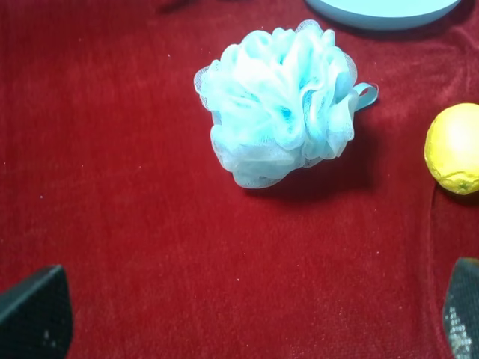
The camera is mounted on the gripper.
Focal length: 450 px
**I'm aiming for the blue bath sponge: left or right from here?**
Right.

